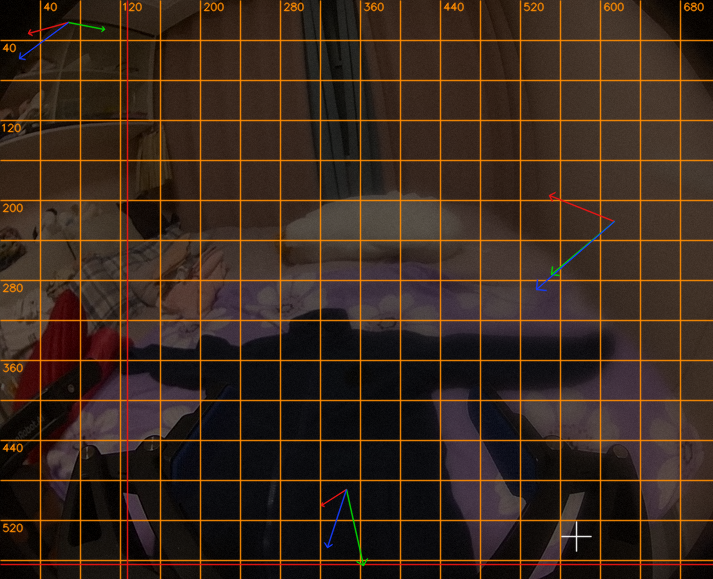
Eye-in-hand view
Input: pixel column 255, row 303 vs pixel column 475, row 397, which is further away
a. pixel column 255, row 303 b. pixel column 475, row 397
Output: a
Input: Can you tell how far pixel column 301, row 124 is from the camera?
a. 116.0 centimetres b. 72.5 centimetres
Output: a
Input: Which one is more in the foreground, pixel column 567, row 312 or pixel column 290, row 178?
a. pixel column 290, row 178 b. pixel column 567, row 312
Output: b
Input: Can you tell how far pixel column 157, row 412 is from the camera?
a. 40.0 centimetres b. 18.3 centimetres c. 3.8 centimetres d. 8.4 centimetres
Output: a
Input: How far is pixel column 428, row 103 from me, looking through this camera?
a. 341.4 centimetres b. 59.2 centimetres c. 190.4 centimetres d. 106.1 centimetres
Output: d
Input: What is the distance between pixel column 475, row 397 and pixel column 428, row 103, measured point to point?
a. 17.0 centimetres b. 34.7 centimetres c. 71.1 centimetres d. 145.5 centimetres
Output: d
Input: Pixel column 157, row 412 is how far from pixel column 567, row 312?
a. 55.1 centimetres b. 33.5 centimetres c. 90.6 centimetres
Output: c
